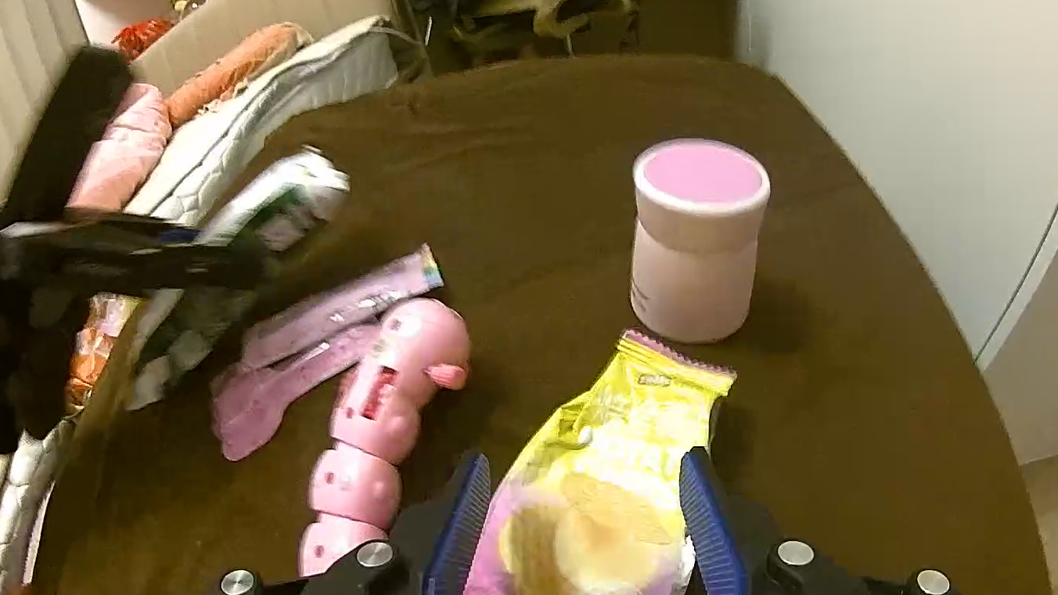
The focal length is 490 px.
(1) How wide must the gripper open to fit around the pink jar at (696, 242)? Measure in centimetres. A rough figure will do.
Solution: I'd say 4 centimetres.
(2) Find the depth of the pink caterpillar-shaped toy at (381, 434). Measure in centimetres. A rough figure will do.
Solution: 14 centimetres from the camera.
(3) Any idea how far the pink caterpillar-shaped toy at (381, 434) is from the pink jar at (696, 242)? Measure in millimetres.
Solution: Roughly 118 millimetres in a straight line.
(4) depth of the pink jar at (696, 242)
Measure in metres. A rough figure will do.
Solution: That's 0.15 metres.
